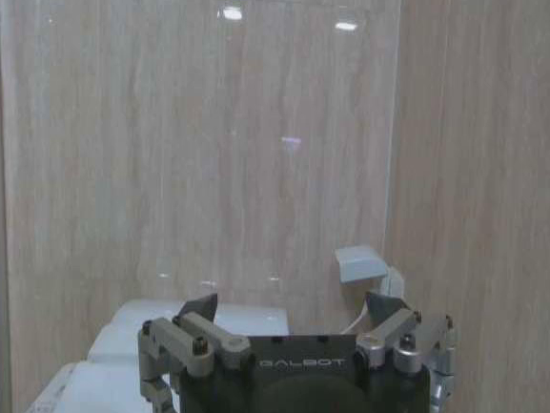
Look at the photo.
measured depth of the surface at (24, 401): 0.857 m
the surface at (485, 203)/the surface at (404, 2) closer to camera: The surface at (485, 203)
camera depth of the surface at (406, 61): 0.804 m
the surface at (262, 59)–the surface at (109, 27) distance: 0.414 m
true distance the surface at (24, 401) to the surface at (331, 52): 1.109 m
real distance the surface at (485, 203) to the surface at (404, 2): 0.552 m
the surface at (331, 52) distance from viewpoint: 0.837 m
